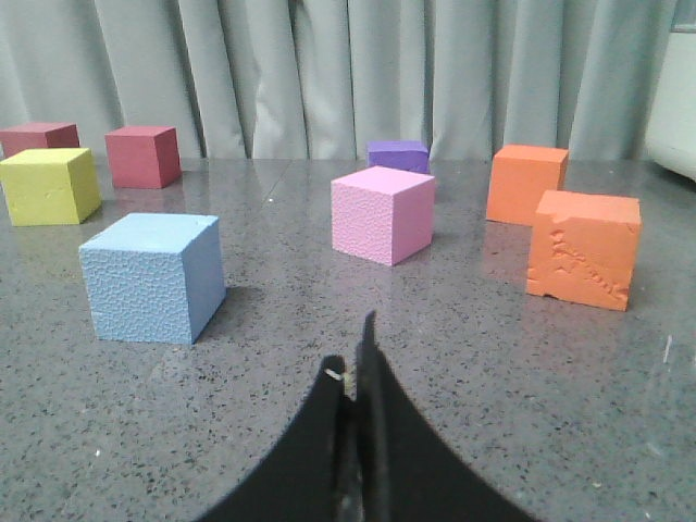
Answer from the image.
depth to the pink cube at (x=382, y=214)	0.407 metres
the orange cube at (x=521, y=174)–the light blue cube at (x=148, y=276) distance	0.339 metres
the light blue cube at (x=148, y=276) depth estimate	0.304 metres
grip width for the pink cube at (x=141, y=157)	0.079 metres
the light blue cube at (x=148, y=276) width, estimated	0.084 metres
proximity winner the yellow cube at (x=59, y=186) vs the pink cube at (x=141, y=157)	the yellow cube
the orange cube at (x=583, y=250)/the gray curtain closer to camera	the orange cube
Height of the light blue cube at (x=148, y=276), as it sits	0.060 metres
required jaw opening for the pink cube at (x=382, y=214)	0.085 metres
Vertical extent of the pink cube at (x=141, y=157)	0.063 metres
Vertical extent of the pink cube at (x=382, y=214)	0.060 metres
